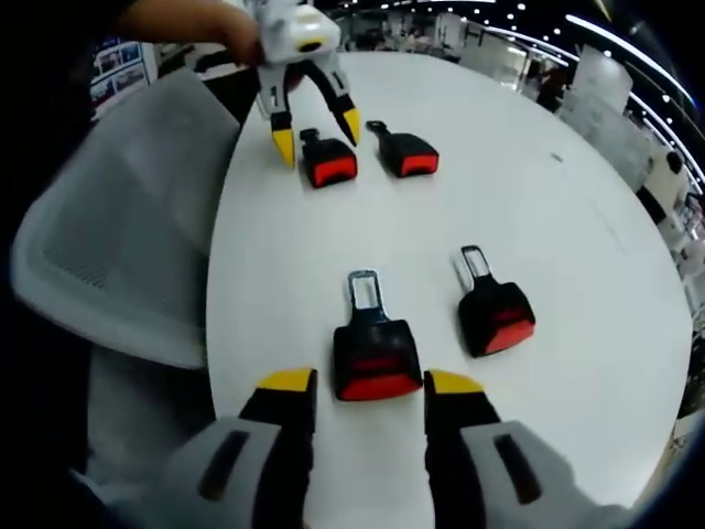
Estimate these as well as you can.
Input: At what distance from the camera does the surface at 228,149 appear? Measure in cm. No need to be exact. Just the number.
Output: 32
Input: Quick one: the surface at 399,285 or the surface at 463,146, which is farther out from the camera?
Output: surface at 463,146
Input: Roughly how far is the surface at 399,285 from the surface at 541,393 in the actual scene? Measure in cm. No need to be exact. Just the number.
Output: 15
